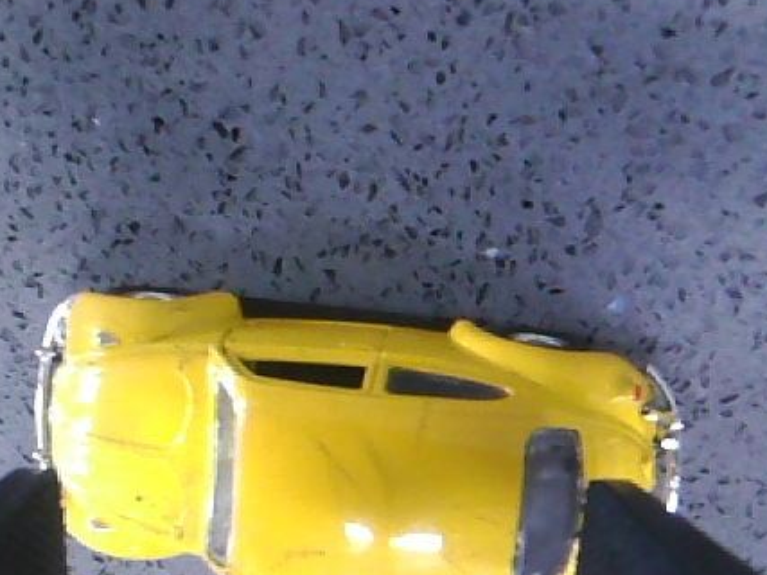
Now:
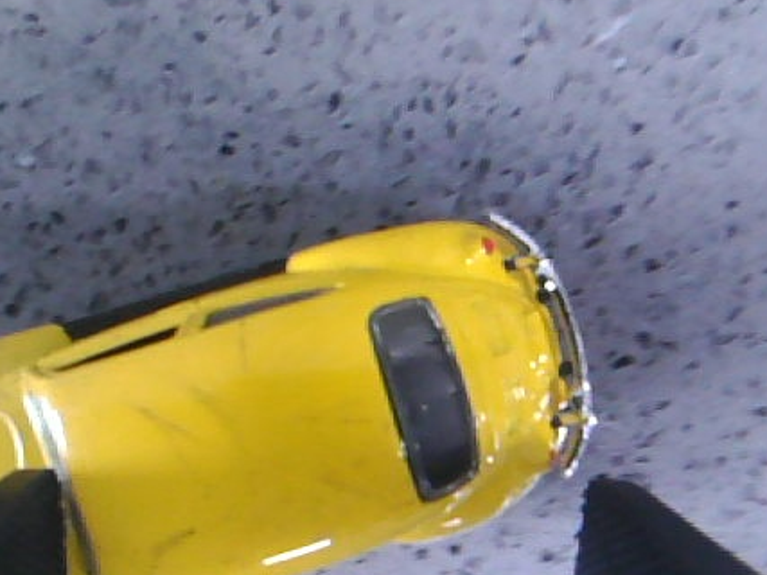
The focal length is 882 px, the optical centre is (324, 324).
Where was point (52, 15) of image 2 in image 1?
out of view
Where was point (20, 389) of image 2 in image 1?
moved
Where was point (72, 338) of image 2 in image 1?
moved
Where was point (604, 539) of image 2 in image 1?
on the gripper
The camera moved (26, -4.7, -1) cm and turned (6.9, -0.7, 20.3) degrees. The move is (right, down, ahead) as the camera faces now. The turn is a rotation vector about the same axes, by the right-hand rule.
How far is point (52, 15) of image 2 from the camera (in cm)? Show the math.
Match in image 1: out of view, so can't triangulate
Estimated depth ~ 14.3 cm
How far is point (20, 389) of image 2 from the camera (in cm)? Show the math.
Match in image 1: it moved, so can't triangulate
Estimated depth ~ 11.4 cm
